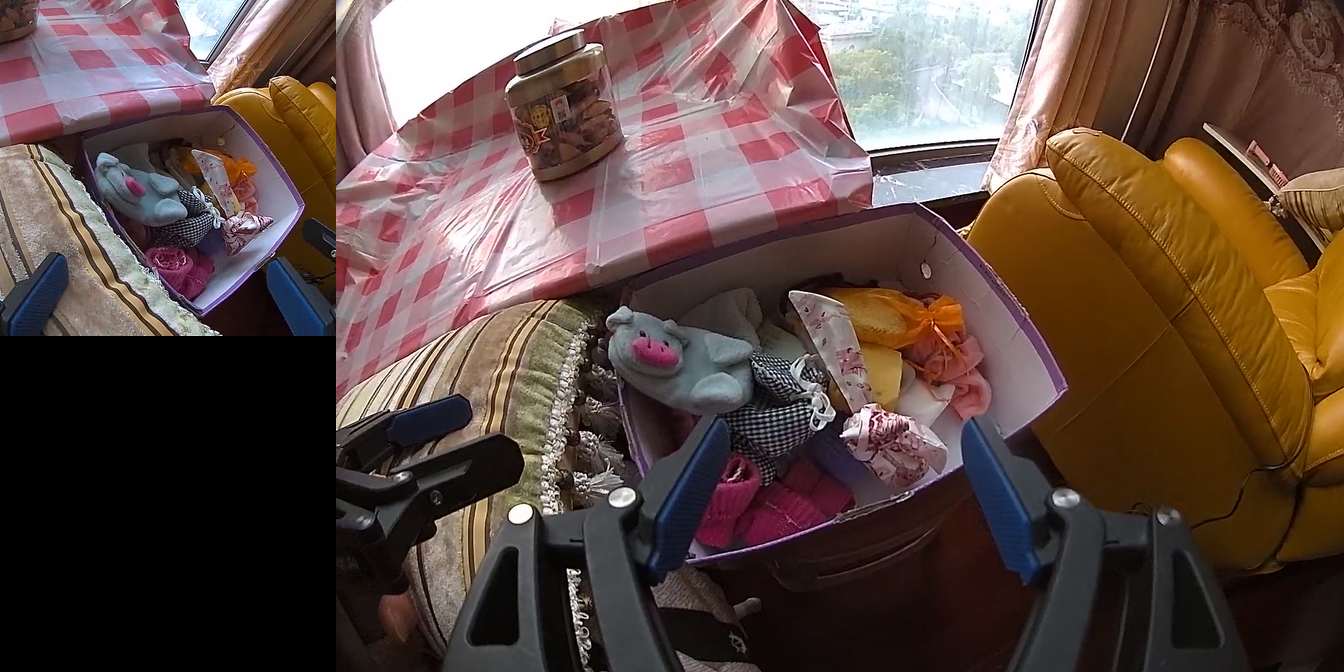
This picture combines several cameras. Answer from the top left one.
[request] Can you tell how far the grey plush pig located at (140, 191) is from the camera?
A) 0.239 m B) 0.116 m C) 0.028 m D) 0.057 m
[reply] A)
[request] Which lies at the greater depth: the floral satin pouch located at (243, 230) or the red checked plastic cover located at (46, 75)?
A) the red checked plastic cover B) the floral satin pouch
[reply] B)
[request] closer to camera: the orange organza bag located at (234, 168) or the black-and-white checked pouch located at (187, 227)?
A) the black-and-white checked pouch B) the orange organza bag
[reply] A)
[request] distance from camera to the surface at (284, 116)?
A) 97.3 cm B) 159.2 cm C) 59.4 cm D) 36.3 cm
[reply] C)
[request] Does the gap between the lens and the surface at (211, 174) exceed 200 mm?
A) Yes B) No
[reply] A)
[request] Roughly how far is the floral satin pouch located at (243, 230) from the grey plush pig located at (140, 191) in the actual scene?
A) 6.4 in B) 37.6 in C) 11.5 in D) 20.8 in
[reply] A)
